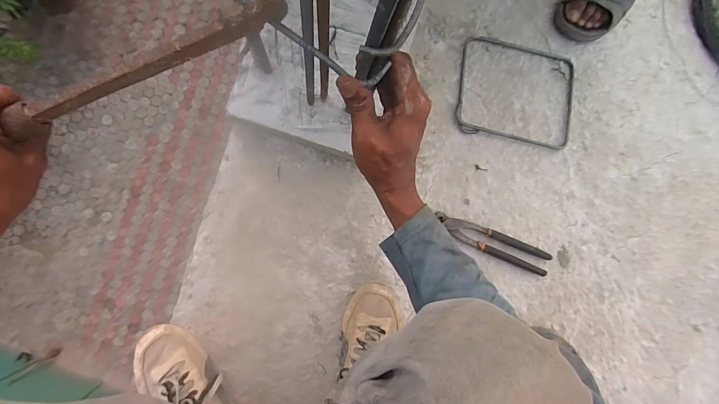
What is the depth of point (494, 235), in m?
0.586
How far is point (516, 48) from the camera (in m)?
0.603
